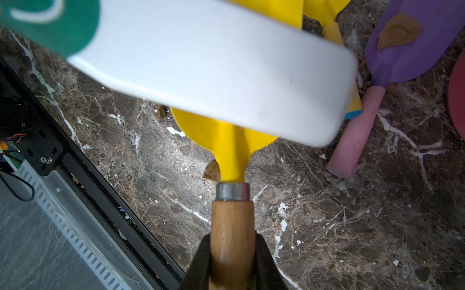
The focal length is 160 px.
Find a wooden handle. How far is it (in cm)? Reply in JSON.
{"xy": [233, 219], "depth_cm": 7.4}
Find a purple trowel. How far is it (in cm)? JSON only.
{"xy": [398, 63], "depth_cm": 18.1}
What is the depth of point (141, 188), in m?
0.254
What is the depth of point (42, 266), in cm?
29.2
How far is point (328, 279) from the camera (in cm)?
21.6
